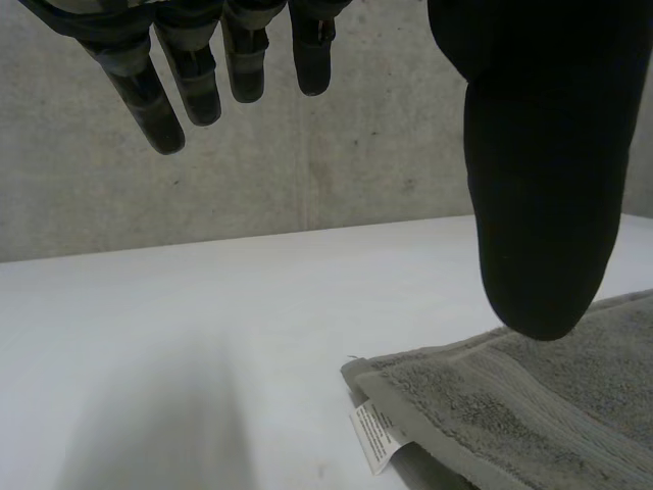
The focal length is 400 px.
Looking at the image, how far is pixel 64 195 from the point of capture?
558 millimetres

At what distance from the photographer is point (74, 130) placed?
0.541 meters

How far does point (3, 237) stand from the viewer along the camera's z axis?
55.2 centimetres

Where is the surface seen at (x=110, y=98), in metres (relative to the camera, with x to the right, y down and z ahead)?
(-0.296, -0.205, 0.543)

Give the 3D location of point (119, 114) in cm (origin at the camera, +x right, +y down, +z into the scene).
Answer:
(-28.8, -18.5, 55.1)

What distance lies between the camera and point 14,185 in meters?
0.539

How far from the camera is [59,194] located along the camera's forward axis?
55.6 centimetres

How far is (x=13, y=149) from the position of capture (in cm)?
52.8

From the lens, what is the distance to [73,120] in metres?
0.538

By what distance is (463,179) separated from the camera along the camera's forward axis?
74.6cm

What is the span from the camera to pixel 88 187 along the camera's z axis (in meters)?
0.563
